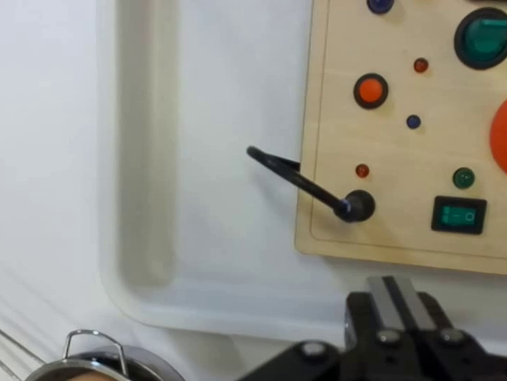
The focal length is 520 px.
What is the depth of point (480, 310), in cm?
25.3
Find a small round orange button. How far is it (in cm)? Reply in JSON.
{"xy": [370, 92], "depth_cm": 21.4}
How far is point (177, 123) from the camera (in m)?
0.273
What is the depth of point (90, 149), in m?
0.285
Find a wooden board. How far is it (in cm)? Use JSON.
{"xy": [363, 42], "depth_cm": 21.6}
